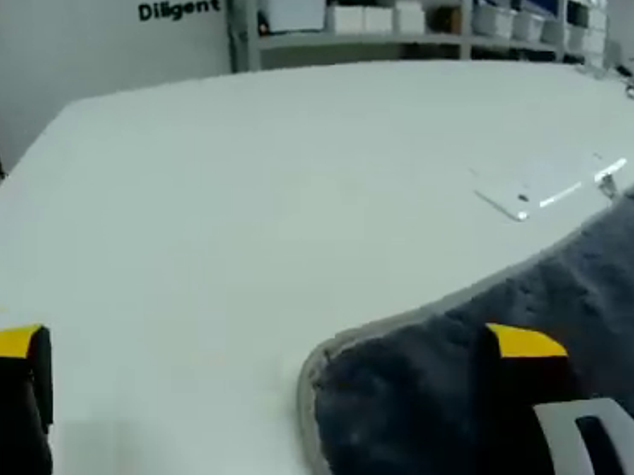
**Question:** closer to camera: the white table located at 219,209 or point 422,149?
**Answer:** The nearer one is the white table located at 219,209.

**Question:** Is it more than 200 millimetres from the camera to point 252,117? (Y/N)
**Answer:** Y

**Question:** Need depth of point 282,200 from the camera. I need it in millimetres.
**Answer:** Roughly 284 millimetres from the viewpoint.

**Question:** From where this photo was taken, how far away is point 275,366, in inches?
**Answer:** Depth: 6.5 inches.

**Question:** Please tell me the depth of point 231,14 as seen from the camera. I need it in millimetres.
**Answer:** Somewhere near 1947 millimetres.

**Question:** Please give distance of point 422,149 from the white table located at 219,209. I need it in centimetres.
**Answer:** The distance is about 22.4 centimetres.

